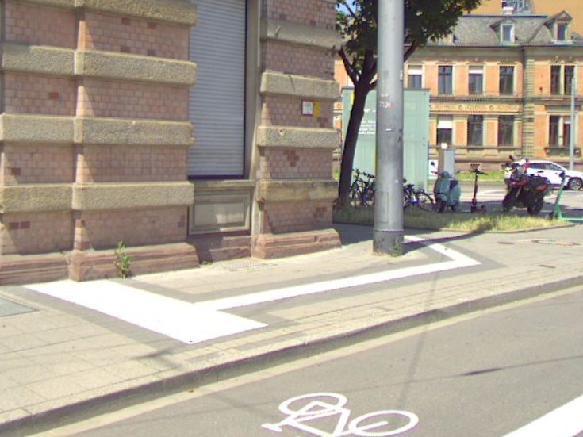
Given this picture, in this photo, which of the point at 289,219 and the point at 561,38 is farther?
the point at 561,38

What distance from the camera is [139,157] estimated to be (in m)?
8.54

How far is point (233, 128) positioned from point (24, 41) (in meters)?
3.33

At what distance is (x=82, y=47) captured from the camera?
309 inches

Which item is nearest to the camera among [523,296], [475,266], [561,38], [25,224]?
[25,224]

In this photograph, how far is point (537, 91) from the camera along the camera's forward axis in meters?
70.2

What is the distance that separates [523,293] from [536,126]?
64.2 m

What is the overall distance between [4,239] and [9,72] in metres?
1.58

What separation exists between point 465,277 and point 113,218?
4.04 metres

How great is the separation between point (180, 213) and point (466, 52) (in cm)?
6448

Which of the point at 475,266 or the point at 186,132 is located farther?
the point at 475,266

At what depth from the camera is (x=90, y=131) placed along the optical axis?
790 centimetres

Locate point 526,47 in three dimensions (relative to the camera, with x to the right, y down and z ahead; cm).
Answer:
(1964, -1409, 7042)

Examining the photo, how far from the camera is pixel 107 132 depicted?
26.4 ft

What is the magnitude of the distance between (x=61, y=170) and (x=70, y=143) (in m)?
0.28

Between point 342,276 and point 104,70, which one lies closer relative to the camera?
point 104,70

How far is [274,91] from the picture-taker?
10236 mm

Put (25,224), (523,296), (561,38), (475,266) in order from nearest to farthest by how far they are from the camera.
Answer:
(25,224) < (523,296) < (475,266) < (561,38)

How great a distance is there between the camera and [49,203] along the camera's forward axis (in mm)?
7720

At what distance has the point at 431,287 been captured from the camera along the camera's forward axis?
345 inches

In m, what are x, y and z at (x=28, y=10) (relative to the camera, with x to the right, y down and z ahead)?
(-2.63, -1.99, 7.46)

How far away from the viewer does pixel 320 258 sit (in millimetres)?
10188

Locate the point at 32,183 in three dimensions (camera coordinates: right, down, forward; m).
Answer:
(-2.59, -0.33, 7.58)
